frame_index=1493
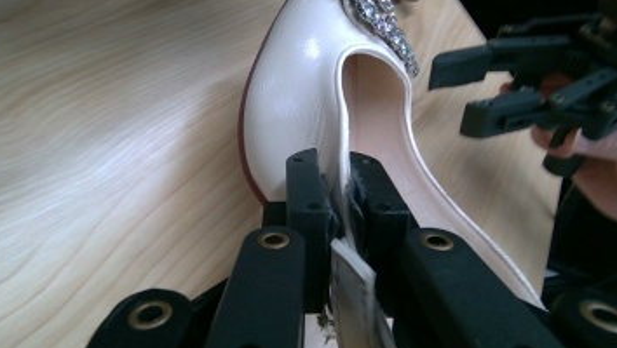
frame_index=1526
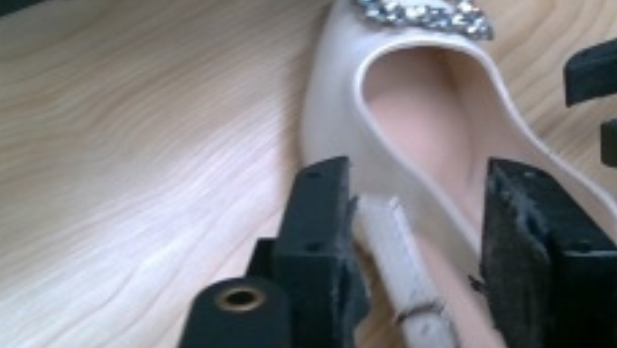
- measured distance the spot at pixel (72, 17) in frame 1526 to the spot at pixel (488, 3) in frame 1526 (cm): 20.9
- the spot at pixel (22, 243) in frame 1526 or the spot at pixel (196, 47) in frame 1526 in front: spot at pixel (22, 243) in frame 1526
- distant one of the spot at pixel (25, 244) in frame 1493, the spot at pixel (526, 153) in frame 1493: spot at pixel (526, 153) in frame 1493
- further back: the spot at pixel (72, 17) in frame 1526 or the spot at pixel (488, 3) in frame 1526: spot at pixel (488, 3) in frame 1526
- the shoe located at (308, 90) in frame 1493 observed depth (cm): 13.6
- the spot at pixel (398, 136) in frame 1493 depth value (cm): 17.1
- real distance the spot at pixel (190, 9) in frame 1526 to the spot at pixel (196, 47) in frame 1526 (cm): 1.8
